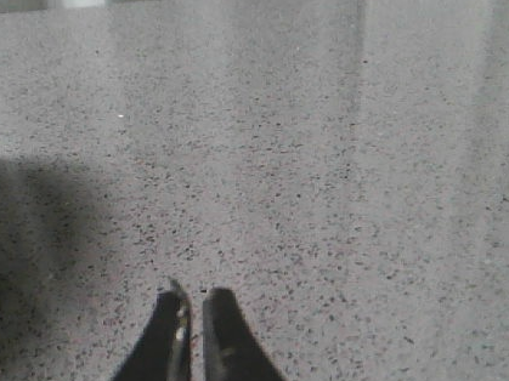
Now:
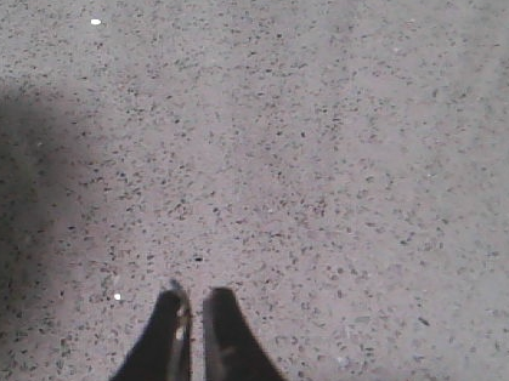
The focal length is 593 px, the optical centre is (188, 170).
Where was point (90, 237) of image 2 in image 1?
[106, 274]
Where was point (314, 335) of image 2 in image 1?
[307, 351]
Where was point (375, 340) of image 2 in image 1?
[364, 355]
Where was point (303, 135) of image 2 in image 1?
[298, 196]
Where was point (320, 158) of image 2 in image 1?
[313, 213]
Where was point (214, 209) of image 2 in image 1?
[218, 252]
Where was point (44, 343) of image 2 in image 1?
[60, 358]
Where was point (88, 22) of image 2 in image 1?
[114, 116]
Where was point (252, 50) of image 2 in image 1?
[254, 134]
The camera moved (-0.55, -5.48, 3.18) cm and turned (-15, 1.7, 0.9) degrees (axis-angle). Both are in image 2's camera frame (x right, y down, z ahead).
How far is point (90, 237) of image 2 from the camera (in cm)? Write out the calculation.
In image 1: (106, 274)
Lens distortion: small
Without the rotation = (106, 274) rotated by (15, -1.7, -0.9) degrees = (89, 119)
Parallax in y = 119 − 237 = -118 px
Pixels from centre = 119 − 170 = -51 px
Depth = (focal length × move down − pixels from centre × move ahead) ÷ parallax = (593 × (-5.48) − (-51) × 3.18) ÷ (-118) = (-3249.64 − (-162.18)) ÷ (-118) = -3087.46 ÷ (-118) = 26.2 cm
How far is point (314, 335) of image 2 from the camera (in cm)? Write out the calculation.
In image 1: (307, 351)
Lens distortion: small
Without the rotation = (307, 351) rotated by (15, -1.7, -0.9) degrees = (286, 188)
Parallax in y = 188 − 335 = -147 px
Pixels from centre = 188 − 170 = 18 px
Depth = (focal length × move down − pixels from centre × move ahead) ÷ parallax = (593 × (-5.48) − 18 × 3.18) ÷ (-147) = (-3249.64 − 57.24) ÷ (-147) = -3306.88 ÷ (-147) = 22.5 cm
